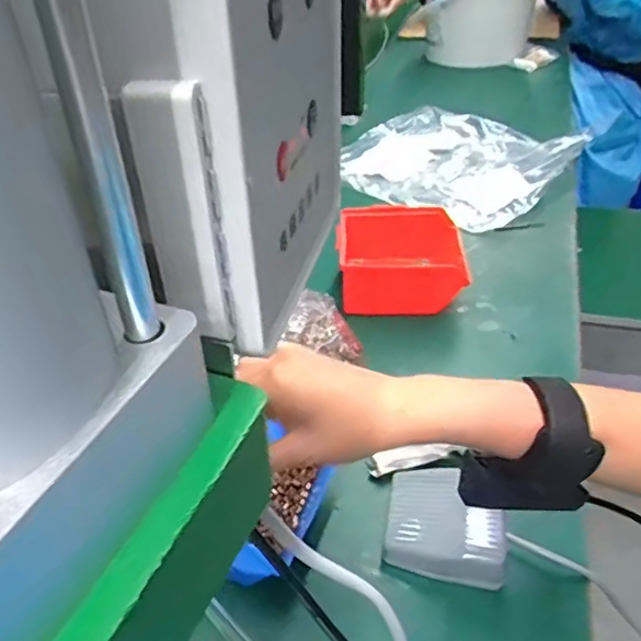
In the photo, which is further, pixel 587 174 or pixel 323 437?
pixel 587 174

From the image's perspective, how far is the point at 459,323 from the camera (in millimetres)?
664

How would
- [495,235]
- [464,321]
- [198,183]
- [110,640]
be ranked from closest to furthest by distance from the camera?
1. [110,640]
2. [198,183]
3. [464,321]
4. [495,235]

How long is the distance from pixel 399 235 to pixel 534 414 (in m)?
0.42

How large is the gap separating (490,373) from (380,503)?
0.24m

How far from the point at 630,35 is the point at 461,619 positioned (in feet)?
4.95

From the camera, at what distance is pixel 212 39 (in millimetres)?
110

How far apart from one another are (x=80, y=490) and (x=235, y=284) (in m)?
0.06

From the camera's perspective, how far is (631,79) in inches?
60.03

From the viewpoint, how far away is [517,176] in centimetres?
89.3

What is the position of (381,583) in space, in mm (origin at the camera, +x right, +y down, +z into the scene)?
(43, 184, 424)

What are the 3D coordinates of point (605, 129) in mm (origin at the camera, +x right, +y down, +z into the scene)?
(662, -441, 1540)

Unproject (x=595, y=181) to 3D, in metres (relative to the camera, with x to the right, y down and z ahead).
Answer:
(0.716, -0.359, 1.712)

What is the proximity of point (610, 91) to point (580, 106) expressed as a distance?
0.07 m

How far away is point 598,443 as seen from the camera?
0.33 meters

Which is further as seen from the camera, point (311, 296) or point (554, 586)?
point (311, 296)

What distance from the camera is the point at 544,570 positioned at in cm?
42.6

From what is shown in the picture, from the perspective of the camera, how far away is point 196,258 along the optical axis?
0.13 m

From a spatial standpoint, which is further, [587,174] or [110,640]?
[587,174]

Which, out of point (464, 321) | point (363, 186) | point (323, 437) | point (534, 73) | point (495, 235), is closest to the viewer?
point (323, 437)

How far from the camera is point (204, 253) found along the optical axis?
13.1 cm

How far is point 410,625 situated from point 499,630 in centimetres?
6.1

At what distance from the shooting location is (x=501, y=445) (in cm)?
33.8
